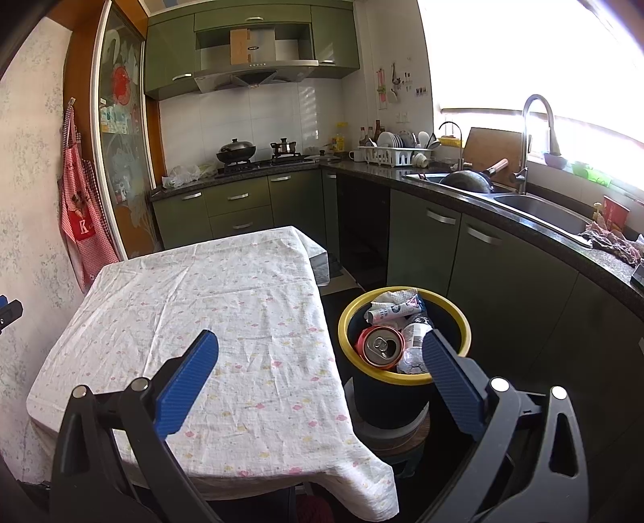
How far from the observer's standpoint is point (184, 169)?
1.709 m

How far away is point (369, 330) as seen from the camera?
1.107 feet

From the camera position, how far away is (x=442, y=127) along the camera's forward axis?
125.0cm

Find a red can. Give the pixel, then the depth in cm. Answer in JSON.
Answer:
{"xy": [380, 347], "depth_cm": 31.8}

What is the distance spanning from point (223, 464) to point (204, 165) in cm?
221.3

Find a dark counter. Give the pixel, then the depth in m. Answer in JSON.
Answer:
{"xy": [503, 217], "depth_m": 0.497}

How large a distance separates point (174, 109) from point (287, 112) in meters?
1.045

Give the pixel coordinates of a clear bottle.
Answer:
[414,334]

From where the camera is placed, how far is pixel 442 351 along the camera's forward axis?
0.087m

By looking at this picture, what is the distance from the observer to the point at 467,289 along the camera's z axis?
691 mm

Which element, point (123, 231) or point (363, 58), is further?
point (363, 58)

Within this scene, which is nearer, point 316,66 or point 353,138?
point 316,66

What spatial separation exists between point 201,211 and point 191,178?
0.400 m

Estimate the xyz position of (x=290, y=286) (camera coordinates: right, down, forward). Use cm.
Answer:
(-5.3, 4.1, 44.9)

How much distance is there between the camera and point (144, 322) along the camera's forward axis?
1.215 ft

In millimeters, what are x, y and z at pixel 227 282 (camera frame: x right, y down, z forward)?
(-186, 37, 477)

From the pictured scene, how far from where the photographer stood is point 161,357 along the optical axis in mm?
298

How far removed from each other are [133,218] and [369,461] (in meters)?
1.607

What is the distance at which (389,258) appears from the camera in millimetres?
1146

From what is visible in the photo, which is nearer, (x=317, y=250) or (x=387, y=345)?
(x=387, y=345)
